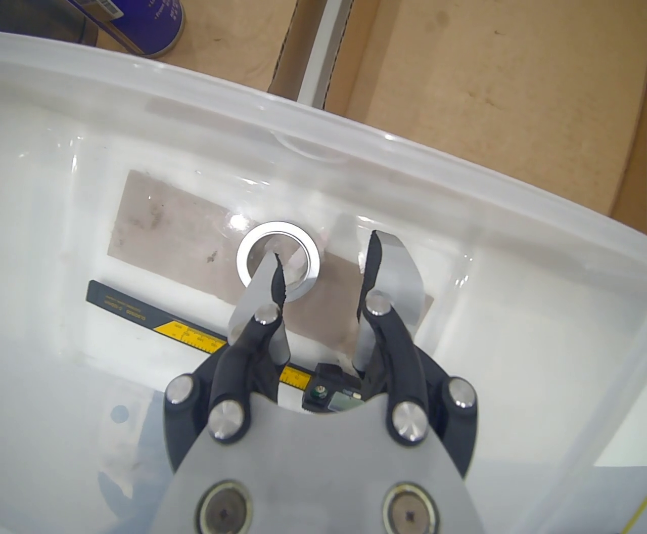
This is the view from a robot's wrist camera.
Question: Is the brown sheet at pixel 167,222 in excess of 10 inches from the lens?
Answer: no

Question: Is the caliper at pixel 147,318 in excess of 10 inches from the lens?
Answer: no

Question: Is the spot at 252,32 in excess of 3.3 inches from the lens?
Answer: yes

